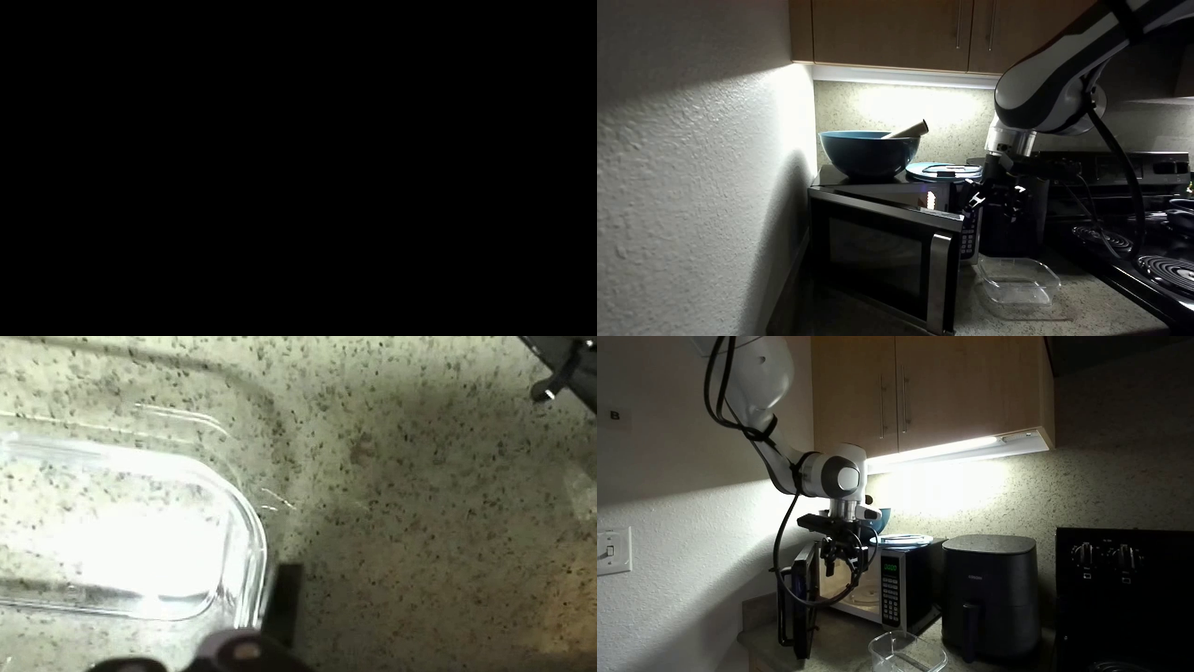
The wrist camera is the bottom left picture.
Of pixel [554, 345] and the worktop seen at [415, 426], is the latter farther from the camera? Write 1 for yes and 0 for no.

1

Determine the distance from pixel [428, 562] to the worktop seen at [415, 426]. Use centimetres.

8.7 centimetres.

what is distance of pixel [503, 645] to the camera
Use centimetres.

42.5 centimetres.

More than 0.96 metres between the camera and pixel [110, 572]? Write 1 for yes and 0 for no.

0

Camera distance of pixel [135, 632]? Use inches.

15.7 inches.

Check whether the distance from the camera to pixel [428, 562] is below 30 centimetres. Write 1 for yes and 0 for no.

0

